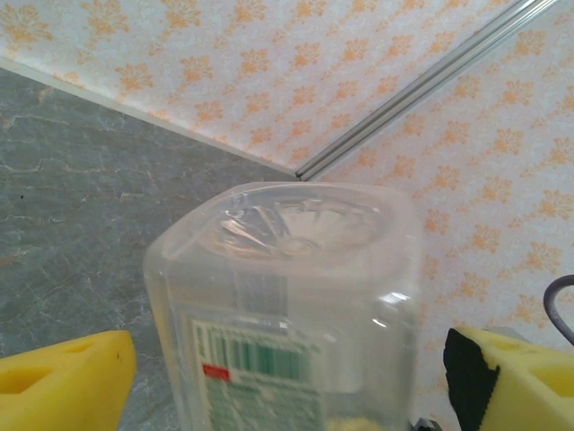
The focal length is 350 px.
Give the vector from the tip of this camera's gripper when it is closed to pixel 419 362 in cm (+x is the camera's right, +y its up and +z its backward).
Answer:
(27.0, -25.5, -60.2)

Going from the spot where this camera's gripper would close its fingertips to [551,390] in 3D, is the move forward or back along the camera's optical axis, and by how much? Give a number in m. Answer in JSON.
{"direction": "back", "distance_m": 0.032}

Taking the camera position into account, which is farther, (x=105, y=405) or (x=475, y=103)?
(x=475, y=103)

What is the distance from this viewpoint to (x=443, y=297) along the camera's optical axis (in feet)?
2.25

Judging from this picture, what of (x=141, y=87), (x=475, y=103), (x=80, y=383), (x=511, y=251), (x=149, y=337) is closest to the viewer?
(x=80, y=383)

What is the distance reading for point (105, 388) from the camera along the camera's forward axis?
3.24 inches

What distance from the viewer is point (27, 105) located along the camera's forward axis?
1.334 ft

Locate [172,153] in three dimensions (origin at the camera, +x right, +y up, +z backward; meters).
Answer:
(-0.175, 0.100, -0.560)

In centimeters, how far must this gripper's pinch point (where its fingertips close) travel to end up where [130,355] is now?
4.3

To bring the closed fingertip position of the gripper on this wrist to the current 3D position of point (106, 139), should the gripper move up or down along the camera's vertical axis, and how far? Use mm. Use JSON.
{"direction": "up", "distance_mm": 137}

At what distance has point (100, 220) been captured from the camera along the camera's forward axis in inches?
15.78

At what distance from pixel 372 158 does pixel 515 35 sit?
0.35 meters

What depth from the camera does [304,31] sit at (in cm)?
56.0

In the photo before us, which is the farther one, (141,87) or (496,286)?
(496,286)

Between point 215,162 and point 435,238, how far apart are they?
459mm

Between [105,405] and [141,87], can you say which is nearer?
[105,405]

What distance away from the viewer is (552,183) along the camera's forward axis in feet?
1.98

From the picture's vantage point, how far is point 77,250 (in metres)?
0.36

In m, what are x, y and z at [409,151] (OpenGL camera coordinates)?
(0.276, 0.142, -0.767)

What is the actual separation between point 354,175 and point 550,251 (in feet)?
1.34

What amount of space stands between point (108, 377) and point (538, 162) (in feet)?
2.43

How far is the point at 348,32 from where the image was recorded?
590mm

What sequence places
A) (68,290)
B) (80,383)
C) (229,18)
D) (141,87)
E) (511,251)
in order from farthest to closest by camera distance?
(511,251), (141,87), (229,18), (68,290), (80,383)

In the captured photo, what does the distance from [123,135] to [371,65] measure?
0.47 metres

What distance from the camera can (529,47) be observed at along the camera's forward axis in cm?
64.9

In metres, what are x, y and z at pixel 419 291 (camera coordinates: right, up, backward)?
(0.276, -0.151, -0.710)

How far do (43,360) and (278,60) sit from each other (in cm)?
59.7
